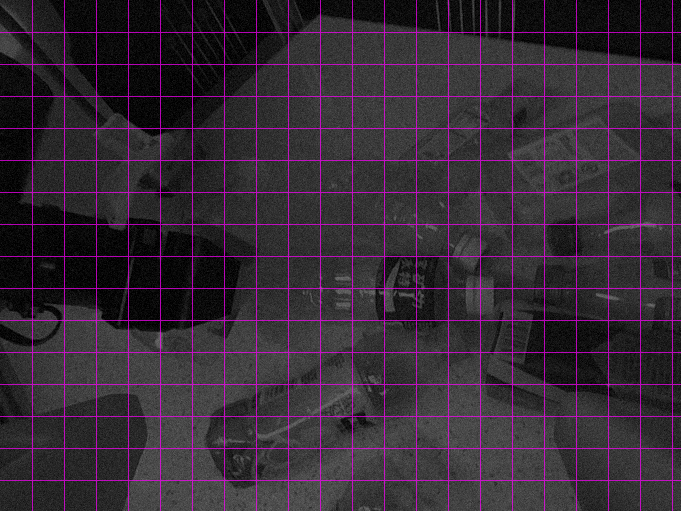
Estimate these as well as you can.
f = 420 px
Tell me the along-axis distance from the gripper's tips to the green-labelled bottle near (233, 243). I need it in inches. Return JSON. {"estimate_in": 8.2}
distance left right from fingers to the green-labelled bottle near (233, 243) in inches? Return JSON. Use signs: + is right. {"right_in": -3.2}
